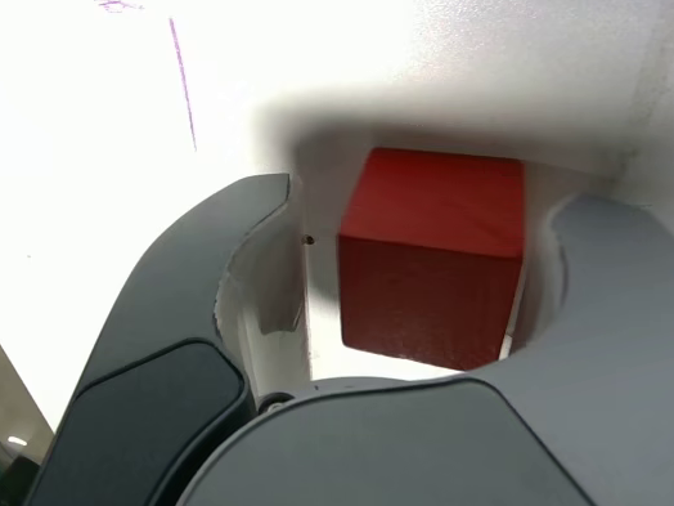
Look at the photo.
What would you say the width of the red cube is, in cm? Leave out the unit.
3.9
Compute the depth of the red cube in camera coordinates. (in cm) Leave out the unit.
10.8
